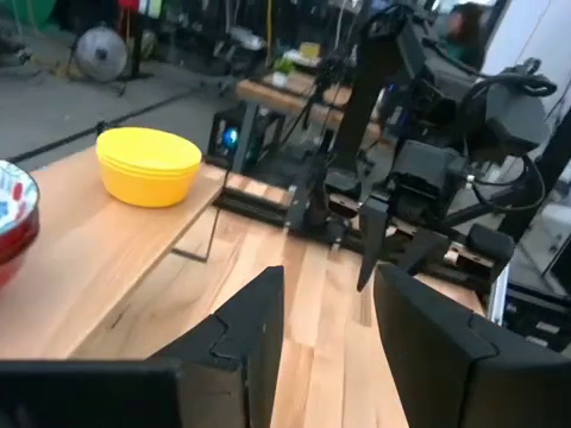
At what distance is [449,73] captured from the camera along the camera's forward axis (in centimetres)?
43.7

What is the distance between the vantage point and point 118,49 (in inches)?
155.19

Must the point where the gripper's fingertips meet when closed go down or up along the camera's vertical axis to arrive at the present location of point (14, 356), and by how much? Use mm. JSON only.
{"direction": "down", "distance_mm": 74}

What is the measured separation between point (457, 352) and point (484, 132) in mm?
325

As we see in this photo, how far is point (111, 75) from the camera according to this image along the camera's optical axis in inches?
156.67

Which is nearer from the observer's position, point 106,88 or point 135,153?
point 135,153

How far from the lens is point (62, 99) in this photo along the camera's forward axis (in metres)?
3.333

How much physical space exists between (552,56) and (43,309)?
4.919m

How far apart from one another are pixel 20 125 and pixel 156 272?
9.095ft

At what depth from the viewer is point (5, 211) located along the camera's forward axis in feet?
0.942

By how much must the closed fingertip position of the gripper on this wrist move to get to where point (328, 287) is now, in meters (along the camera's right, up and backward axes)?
(0.063, -0.108, -0.560)

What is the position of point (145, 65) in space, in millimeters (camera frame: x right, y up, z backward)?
(-1726, 1831, -4821)

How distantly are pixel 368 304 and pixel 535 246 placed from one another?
3.452 meters

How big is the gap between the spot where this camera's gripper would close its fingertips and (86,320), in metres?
0.257

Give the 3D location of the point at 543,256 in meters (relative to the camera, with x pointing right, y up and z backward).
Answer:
(2.243, -0.369, -3.251)

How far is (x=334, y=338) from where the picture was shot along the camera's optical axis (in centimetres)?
56.2

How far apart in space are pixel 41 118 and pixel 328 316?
3.088 meters

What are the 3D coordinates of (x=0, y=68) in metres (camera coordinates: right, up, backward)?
(-2.558, 1.309, -3.524)

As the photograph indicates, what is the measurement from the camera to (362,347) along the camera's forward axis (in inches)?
22.04

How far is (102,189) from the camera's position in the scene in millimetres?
468

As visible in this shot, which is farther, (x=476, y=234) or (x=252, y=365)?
(x=476, y=234)

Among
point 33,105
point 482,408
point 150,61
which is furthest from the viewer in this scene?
point 150,61

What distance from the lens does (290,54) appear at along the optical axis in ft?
7.859

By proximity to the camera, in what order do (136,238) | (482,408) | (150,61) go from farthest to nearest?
(150,61), (136,238), (482,408)

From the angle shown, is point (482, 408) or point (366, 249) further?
point (366, 249)

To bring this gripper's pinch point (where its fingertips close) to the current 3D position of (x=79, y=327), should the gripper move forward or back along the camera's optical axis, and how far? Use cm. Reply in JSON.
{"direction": "forward", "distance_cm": 17.9}

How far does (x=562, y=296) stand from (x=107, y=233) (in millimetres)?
908
